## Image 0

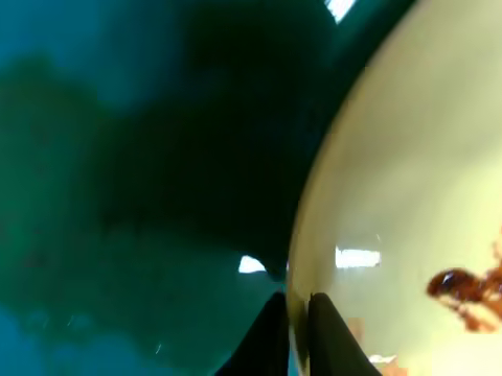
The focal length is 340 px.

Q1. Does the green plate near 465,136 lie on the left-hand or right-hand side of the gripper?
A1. right

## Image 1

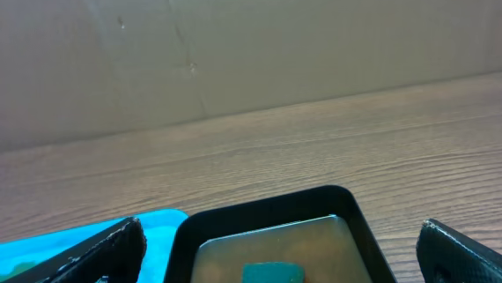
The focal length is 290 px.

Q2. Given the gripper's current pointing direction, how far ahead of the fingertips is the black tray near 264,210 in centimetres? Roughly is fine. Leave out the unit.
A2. 18

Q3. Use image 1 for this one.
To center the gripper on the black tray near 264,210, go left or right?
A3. left

